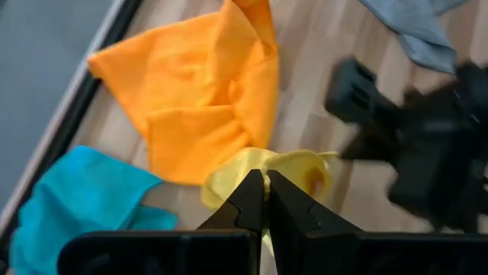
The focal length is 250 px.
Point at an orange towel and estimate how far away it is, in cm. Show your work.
Location: (188, 75)
Endpoints: (134, 124), (277, 67)
Apparent span = √((277 − 134)² + (124 − 67)²) = 154 px
Actual span ≈ 23.1 cm
Depth = focal length × actual span ÷ apparent span = 250 × 23.1 ÷ 154 = 37.5 cm
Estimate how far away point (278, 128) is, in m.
0.38
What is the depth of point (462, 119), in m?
0.16
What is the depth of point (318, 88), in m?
0.39
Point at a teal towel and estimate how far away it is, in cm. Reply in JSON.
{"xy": [90, 190], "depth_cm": 31.9}
